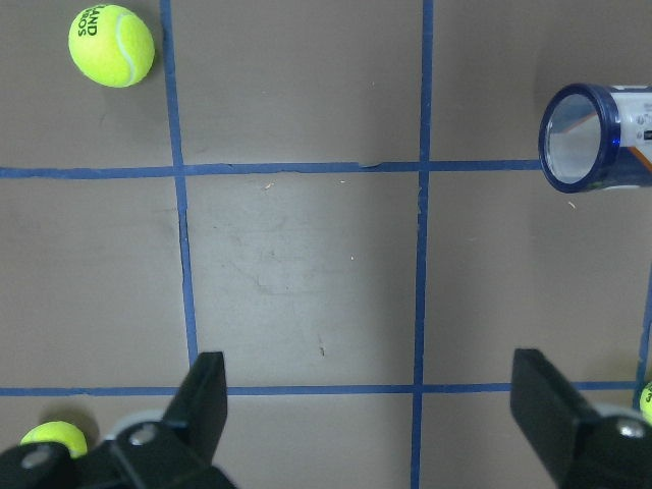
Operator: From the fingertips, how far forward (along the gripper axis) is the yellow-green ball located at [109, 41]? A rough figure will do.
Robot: Approx. 26 cm.
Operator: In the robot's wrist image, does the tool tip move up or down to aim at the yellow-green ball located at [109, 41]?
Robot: Up.
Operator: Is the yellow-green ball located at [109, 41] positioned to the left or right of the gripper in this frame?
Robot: Left.
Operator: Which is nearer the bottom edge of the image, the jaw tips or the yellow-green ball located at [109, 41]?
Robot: The jaw tips.
